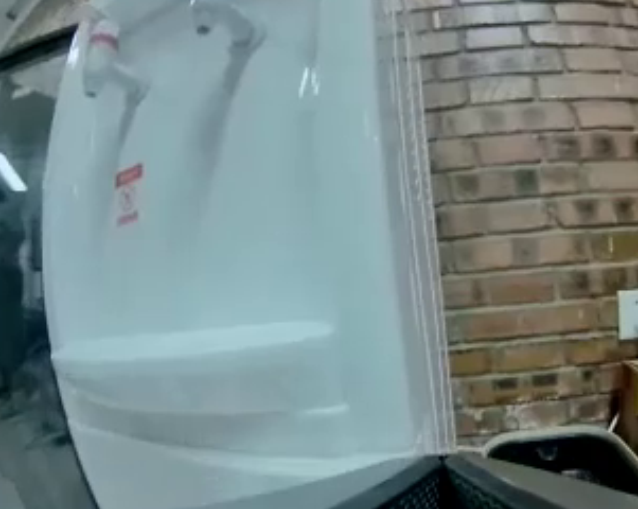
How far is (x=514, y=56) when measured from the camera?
0.48 metres

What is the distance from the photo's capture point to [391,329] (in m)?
0.13

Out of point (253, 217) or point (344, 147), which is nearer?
point (344, 147)

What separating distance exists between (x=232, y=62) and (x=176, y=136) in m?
0.06

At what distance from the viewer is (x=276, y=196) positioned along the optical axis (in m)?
0.19

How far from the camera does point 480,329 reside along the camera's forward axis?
0.47m

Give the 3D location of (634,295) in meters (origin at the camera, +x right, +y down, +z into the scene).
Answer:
(0.507, 0.054, 0.350)

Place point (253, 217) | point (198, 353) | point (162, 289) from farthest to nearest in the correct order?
point (162, 289), point (253, 217), point (198, 353)

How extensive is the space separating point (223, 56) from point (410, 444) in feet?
0.87

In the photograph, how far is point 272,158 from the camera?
19.2 centimetres

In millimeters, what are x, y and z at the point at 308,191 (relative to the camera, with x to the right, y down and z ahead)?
(-6, -33, 176)

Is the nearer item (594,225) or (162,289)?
(162,289)

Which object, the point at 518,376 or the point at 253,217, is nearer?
the point at 253,217

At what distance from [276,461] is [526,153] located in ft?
1.82

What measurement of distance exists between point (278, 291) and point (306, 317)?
0.02m

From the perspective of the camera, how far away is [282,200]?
18.5cm

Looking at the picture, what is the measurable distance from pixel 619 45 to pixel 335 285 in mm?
721

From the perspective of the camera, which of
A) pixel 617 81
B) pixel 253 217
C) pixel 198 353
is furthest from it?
pixel 617 81

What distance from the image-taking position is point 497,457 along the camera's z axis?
35.3 cm

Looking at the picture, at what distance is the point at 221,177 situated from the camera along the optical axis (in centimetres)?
20.9

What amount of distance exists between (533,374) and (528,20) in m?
0.68

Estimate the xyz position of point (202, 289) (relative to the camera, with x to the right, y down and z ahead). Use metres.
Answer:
(-0.074, 0.020, 0.210)

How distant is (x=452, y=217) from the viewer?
505 mm
